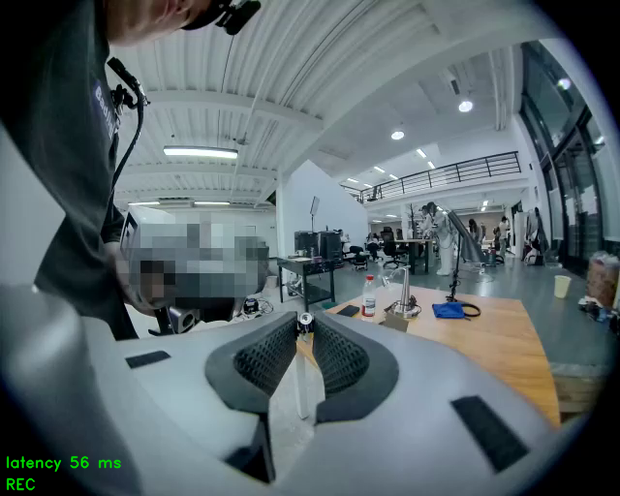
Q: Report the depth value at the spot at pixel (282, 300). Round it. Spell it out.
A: two hundred thirty centimetres
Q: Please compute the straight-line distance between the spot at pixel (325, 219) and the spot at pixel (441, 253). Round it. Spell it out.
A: two hundred forty-six centimetres
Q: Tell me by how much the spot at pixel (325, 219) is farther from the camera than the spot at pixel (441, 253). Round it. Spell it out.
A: one hundred thirty-five centimetres
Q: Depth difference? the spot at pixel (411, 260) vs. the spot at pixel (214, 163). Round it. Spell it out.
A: forty-three centimetres
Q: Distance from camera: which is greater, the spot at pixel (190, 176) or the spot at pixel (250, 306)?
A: the spot at pixel (190, 176)
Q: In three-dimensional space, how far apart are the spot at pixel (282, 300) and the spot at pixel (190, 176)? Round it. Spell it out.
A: three hundred four centimetres
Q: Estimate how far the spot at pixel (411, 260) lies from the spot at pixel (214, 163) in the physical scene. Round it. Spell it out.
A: four hundred eight centimetres
